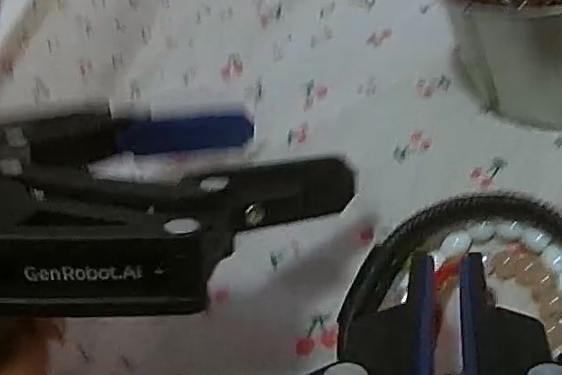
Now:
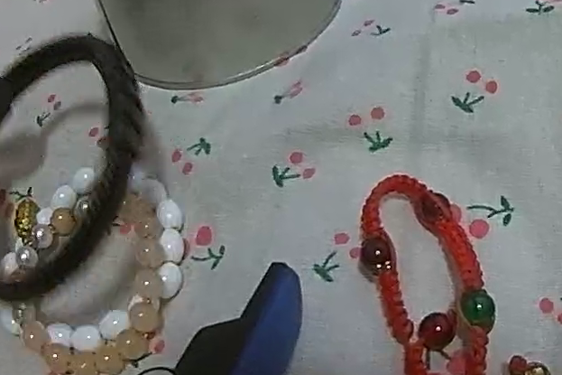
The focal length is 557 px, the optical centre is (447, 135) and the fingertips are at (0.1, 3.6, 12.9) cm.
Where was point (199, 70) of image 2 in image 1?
out of view
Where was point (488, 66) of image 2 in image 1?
out of view
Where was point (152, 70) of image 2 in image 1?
[533, 113]
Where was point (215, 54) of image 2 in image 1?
out of view
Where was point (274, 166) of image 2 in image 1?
out of view
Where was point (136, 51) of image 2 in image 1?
[519, 95]
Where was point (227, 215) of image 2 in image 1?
out of view
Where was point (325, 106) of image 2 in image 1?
out of view
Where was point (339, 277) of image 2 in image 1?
out of view
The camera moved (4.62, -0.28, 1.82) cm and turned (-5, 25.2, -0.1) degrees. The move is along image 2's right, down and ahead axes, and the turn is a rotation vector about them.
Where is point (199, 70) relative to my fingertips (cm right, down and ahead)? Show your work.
Match in image 1: out of view, so can't triangulate
Depth: about 17.5 cm
Right of the camera: about -8.4 cm
Down from the camera: about -2.2 cm
Offset = (right, down, depth) - fingertips = (-8.4, -2.2, 17.5) - (0.1, 3.6, 12.9) = (-8.5, -5.8, 4.6) cm
Would the fingertips close on that exact spot? no
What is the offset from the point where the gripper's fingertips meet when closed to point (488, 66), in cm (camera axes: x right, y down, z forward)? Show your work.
Match in image 1: out of view, so can't triangulate
Depth: about 16.5 cm
Right of the camera = (x - centre x) * depth / focal length = (488 - 447) * 16.5 / 557 = 1.2 cm
Down from the camera = (y - centre y) * depth / focal length = (66 - 135) * 16.5 / 557 = -2.0 cm
Offset = (right, down, depth) - fingertips = (1.2, -2.0, 16.5) - (0.1, 3.6, 12.9) = (1.1, -5.6, 3.6) cm
Would the fingertips close on that exact spot? no
